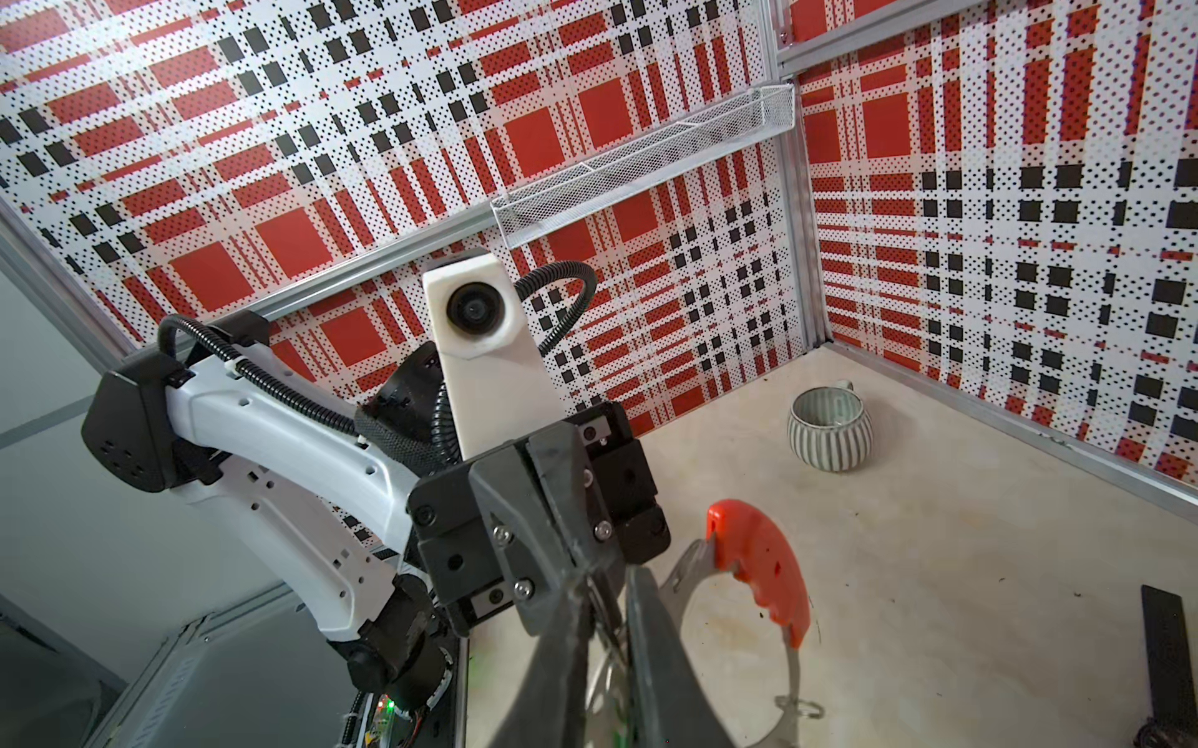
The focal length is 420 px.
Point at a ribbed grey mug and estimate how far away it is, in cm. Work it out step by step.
Position in the image: (817, 429)
Endpoints: (818, 387), (841, 470)
Apparent size = √((841 − 818)² + (470 − 387)²) = 86 px
Actual size ≈ 10.8 cm
Distance from the camera = focal length × actual size / apparent size = 420 × 10.8 / 86 = 52.7 cm
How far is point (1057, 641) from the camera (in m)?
0.344
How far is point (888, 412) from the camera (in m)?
0.608
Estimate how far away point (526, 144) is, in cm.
61.4
